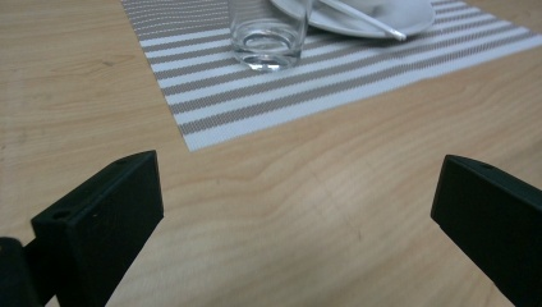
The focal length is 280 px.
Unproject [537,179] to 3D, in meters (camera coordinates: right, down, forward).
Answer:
(0.177, 0.018, 0.181)

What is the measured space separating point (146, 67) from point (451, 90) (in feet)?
0.877

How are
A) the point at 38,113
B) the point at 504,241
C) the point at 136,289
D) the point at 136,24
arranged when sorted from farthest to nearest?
the point at 136,24 → the point at 38,113 → the point at 136,289 → the point at 504,241

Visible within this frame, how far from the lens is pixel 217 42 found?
26.8 cm

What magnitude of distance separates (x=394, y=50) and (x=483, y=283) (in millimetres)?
229

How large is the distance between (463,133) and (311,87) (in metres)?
0.120

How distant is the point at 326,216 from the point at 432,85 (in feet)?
0.587

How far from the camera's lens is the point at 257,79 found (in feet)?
0.759

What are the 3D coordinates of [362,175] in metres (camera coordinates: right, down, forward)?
(0.058, 0.014, 0.172)

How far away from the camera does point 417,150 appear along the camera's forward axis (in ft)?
0.626

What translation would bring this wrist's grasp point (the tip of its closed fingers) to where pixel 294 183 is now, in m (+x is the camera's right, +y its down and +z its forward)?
(0.004, 0.011, 0.052)

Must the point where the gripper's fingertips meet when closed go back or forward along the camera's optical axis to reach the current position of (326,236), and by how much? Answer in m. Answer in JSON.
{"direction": "forward", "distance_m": 0.032}

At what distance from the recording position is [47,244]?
5.4 cm

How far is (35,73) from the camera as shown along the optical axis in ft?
0.712

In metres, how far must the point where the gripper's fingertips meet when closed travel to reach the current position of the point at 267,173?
0.058

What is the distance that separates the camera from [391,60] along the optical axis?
269 mm

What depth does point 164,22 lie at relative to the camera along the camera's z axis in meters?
0.287

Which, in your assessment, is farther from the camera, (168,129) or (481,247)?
(168,129)

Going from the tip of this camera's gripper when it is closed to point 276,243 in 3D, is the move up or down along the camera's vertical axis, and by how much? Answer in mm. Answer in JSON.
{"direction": "down", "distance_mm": 39}

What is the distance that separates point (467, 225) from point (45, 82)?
0.274 metres

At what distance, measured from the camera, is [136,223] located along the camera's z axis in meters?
0.075

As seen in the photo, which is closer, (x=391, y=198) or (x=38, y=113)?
(x=391, y=198)

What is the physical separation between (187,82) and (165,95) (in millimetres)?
22

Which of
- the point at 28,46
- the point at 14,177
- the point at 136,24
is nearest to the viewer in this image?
the point at 14,177

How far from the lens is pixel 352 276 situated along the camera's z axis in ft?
0.430

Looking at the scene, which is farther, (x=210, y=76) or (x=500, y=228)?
(x=210, y=76)

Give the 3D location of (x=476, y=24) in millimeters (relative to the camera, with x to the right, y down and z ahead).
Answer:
(262, -163, 349)
